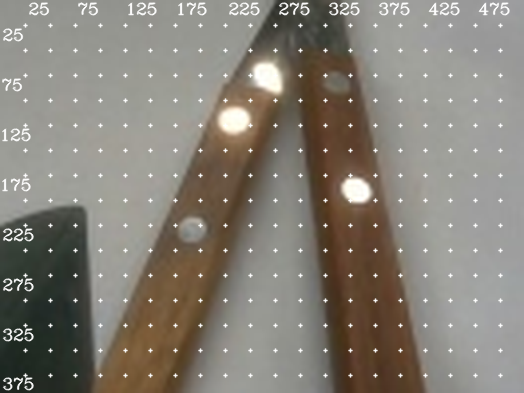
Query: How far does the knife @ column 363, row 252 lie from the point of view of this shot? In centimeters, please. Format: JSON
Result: {"value_cm": 16.2}
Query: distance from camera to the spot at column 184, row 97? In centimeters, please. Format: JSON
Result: {"value_cm": 20.4}
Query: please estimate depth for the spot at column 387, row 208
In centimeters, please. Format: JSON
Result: {"value_cm": 18.0}
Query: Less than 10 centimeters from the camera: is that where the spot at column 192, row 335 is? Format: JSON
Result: {"value": false}
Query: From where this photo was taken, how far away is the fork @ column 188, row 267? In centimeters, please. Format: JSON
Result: {"value_cm": 16.6}
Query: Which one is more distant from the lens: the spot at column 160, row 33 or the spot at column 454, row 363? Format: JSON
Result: {"value": "spot at column 160, row 33"}
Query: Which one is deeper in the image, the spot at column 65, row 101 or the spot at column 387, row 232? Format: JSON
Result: {"value": "spot at column 65, row 101"}
